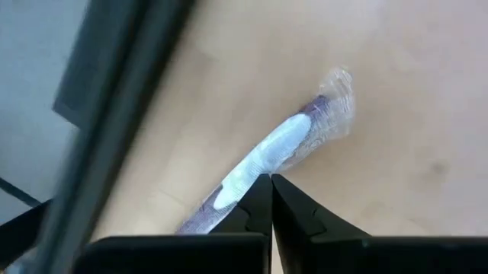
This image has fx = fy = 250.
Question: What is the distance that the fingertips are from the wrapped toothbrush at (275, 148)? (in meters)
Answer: Around 0.015 m, I'd say.

